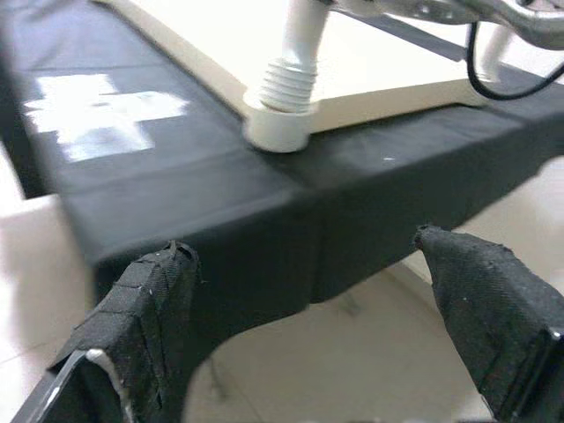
**Question:** Which of the spot at 23,272 and the corner socket at 277,129 is the camera farther from?
**Answer:** The spot at 23,272

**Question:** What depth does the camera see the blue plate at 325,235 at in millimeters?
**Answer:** Not in the image

